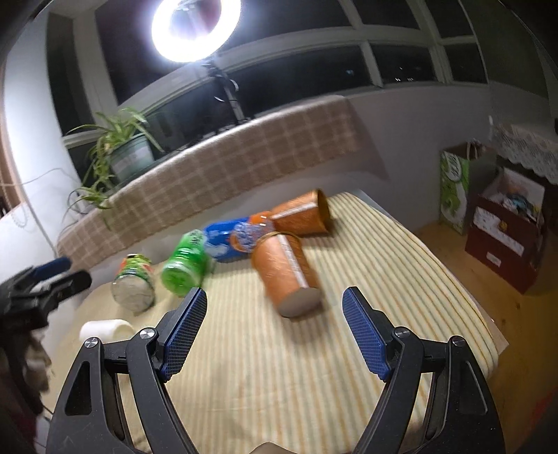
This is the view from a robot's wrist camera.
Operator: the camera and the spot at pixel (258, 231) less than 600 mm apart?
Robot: Yes
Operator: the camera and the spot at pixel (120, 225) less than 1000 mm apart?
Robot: Yes
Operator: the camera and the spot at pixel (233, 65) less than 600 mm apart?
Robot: No
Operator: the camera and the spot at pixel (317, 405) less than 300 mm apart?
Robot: Yes
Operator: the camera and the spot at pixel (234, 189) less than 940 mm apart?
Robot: Yes
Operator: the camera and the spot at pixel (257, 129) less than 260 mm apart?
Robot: No
